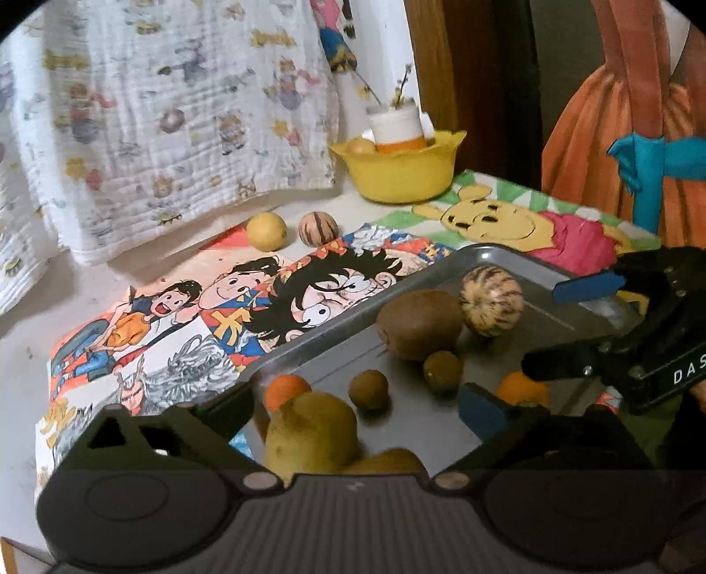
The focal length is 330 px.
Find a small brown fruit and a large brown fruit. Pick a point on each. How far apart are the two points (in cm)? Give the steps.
Small brown fruit: at (369, 393), depth: about 21.1 cm
Large brown fruit: at (420, 323), depth: about 22.3 cm
Gap in the image plane: about 5.8 cm
Depth gap = 22.3 - 21.1 = 1.2 cm
Total distance = sqrt(gap in the image plane^2 + depth gap^2) = sqrt(5.8^2 + 1.2^2) = 5.9 cm
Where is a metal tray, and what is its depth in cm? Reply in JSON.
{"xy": [332, 353], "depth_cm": 27.0}
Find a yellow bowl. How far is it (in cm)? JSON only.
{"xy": [410, 176], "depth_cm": 44.6}
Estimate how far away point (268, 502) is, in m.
0.052
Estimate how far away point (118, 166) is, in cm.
29.7
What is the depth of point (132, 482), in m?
0.048
